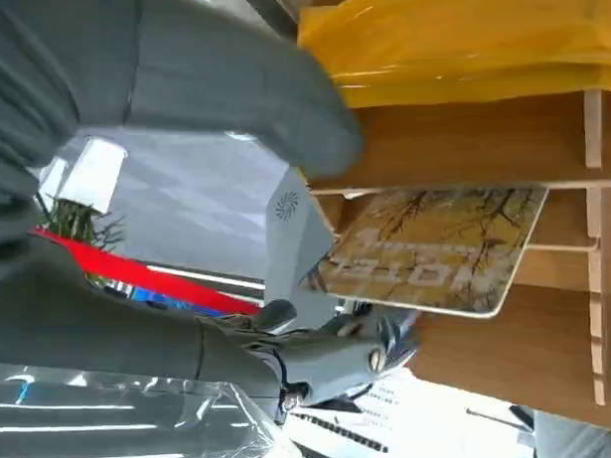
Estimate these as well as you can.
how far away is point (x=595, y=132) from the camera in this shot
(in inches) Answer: Roughly 4.0 in.
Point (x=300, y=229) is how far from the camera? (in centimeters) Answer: 120.5 cm.
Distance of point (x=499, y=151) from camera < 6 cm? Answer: no
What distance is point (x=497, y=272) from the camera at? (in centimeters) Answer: I'd estimate 9.2 cm.
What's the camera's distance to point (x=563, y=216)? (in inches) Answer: Somewhere near 5.1 in.
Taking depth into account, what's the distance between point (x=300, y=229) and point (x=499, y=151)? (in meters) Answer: Straight line: 1.082 m.
